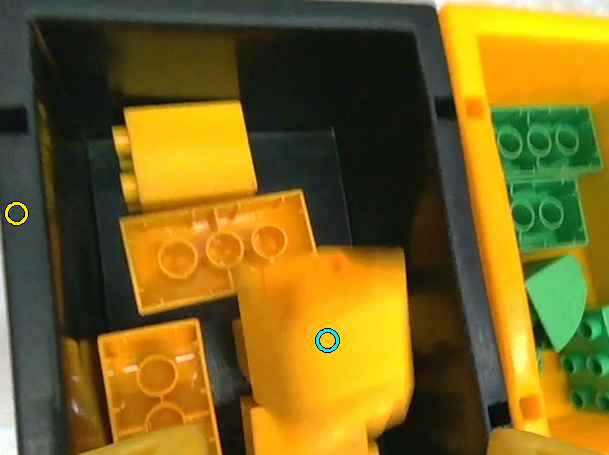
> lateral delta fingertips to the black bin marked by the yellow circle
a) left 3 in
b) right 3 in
a
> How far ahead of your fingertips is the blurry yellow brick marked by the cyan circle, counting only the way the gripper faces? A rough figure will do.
2 in
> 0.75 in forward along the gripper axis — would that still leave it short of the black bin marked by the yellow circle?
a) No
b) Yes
b
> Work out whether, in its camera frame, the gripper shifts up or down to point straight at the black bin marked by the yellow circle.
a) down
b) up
b
